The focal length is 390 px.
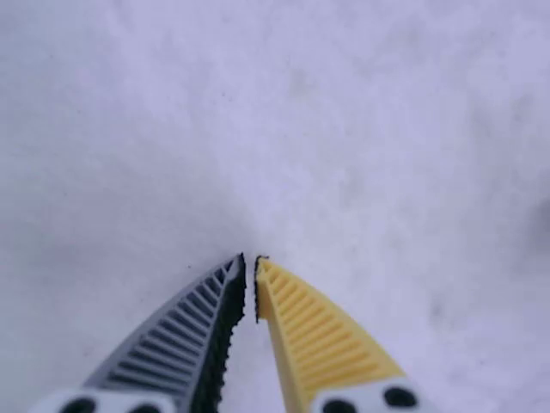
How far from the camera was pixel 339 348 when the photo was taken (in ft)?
0.296

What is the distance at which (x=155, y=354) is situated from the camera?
0.085 metres

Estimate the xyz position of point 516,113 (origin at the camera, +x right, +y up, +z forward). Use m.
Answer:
(0.066, 0.026, 0.107)

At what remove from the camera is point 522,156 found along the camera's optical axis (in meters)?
0.111

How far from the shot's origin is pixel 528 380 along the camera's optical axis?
0.439ft

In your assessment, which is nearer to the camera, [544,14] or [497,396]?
[544,14]

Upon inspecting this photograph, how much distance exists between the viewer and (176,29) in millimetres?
108

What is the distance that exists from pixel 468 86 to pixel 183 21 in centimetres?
8.0

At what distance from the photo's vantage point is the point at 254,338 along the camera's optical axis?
0.445ft

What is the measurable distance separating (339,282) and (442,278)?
0.107ft

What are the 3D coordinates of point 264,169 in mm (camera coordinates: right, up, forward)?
(-4, 12, 118)

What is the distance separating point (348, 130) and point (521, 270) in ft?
0.230

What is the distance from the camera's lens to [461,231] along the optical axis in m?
0.119

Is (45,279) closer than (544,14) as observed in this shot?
No

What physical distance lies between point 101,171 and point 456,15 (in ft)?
0.363

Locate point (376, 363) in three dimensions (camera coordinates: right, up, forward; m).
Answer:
(0.022, -0.034, 0.085)

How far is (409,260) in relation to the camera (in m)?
0.123

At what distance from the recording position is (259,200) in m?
0.121

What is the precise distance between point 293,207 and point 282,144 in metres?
0.020

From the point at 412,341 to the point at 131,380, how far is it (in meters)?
0.093
